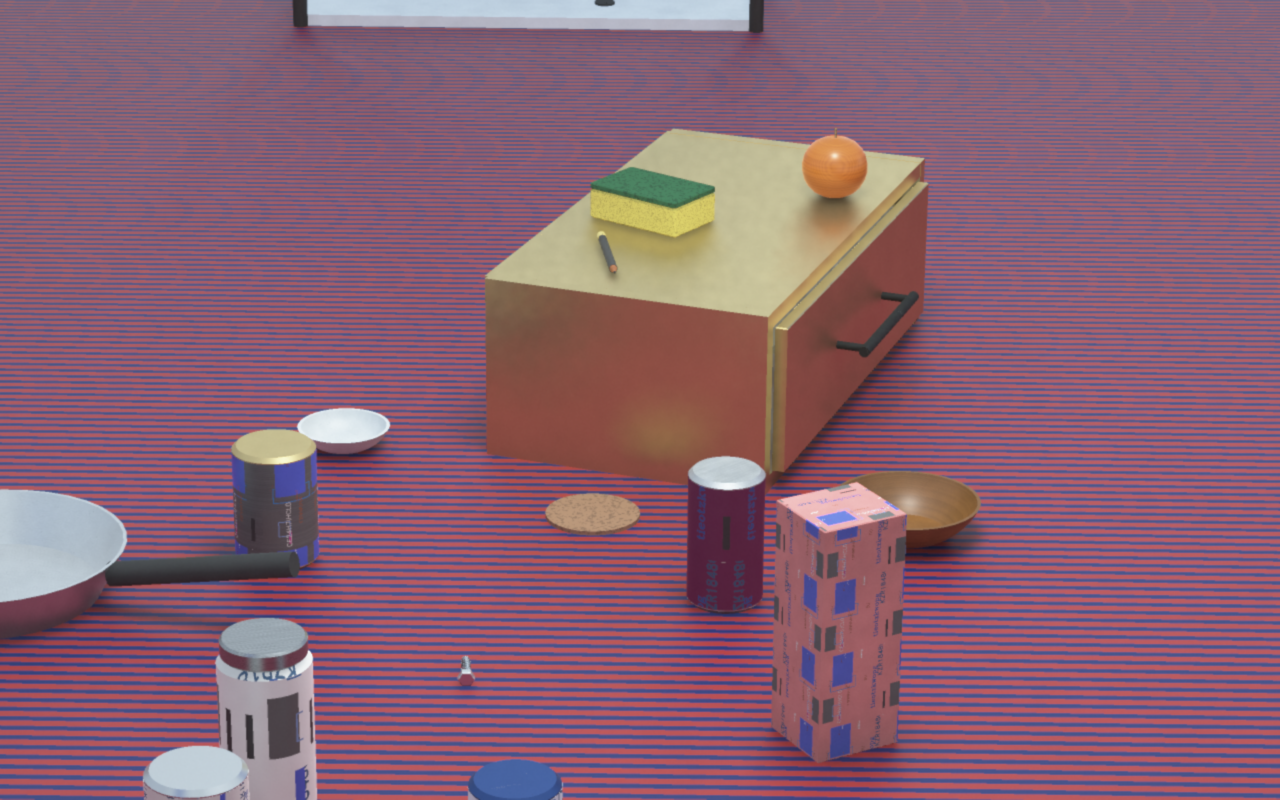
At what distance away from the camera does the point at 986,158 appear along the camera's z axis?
4064mm

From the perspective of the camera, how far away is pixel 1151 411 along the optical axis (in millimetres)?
3299

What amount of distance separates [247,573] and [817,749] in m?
0.521

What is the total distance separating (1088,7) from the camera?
4725 mm

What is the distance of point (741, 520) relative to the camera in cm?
282.4

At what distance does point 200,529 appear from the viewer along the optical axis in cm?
301.5

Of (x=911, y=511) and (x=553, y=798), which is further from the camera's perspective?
(x=911, y=511)

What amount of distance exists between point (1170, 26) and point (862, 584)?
88.24 inches

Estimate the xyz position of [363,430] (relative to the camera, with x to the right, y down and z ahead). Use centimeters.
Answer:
(-26.7, 2.9, 322.0)

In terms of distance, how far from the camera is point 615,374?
3.104m

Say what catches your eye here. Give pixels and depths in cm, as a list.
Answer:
- bowl [344, 429]: 322.4 cm
- can [725, 534]: 282.6 cm

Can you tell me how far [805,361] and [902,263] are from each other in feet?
1.052

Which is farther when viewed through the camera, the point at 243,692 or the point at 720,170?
the point at 720,170

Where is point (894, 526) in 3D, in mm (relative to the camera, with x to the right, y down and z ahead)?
(196, 97, 2565)

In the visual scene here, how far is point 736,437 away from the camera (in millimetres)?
3082

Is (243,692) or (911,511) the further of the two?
(911,511)

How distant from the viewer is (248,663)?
2455 millimetres

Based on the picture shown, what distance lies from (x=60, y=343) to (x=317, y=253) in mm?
375
